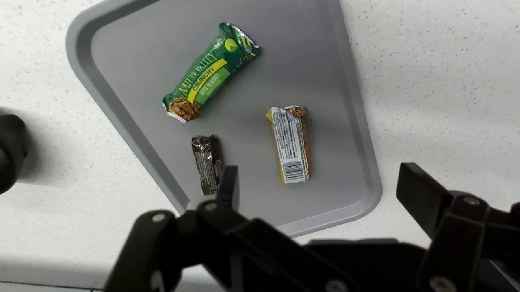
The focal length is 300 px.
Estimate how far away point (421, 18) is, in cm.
33.6
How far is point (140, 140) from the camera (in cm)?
39.9
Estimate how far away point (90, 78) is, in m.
0.349
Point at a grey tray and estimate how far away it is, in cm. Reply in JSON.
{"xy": [138, 39], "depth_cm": 34.0}
